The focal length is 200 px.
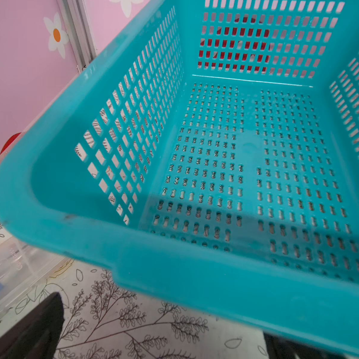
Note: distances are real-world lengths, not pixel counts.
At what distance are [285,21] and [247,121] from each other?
132 mm

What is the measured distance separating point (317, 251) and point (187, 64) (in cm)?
28.7

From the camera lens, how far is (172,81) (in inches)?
10.29

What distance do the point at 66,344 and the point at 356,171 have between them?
283mm

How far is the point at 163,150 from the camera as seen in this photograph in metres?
0.227

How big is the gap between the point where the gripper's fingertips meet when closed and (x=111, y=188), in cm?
7.9

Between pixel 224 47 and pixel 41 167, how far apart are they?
31.8 centimetres

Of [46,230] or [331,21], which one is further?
[331,21]

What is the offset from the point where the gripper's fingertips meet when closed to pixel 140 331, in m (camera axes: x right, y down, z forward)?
(-0.018, 0.042, 0.040)

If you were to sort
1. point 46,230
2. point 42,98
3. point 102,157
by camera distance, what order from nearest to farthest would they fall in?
point 46,230 → point 102,157 → point 42,98

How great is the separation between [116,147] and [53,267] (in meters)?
0.105

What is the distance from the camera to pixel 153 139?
0.207 m

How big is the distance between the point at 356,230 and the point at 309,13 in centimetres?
25.2

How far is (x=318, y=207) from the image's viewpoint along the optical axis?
193mm

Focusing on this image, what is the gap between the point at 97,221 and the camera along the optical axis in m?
0.069

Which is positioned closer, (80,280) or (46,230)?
(46,230)

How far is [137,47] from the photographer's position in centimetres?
16.8

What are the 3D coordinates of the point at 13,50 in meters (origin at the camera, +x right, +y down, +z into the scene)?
(-0.238, -0.172, 0.274)

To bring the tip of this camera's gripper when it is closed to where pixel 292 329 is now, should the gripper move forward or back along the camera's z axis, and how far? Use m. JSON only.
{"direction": "back", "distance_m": 0.039}

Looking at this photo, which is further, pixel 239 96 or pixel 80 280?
pixel 239 96

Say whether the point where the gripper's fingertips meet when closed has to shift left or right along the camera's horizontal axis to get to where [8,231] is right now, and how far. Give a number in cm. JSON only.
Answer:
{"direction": "left", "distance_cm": 5.2}

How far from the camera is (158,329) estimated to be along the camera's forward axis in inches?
5.22

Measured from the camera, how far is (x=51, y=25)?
336 mm

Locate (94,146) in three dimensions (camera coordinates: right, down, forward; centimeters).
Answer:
(-5.3, -1.9, 12.1)

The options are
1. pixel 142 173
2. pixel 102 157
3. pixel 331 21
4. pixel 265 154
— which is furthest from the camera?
pixel 331 21

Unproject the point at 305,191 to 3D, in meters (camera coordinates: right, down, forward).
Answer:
(0.120, 0.012, 0.203)

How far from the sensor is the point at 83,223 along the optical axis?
2.66 inches
